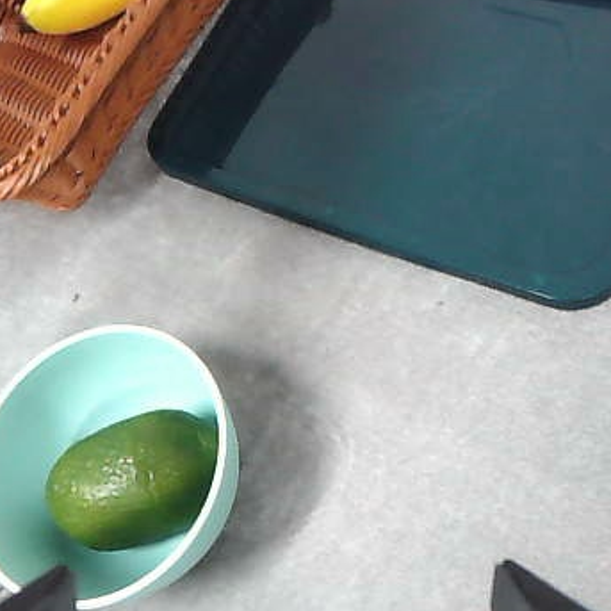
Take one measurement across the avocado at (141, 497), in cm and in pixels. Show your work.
True span ≈ 5.2 cm
Endpoints: (118, 422), (155, 542)
Span in the image = √((155 - 118)² + (542 - 422)²) = 126 px
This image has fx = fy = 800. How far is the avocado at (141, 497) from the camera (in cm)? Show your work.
Depth = focal length × true span / span in the image = 800 × 5.2 / 126 = 33.0 cm
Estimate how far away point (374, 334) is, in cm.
36.6
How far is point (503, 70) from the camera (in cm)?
39.0
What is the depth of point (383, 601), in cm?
32.2
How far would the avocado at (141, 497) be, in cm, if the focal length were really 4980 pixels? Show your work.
Depth = focal length × true span / span in the image = 4980 × 5.2 / 126 = 205.5 cm
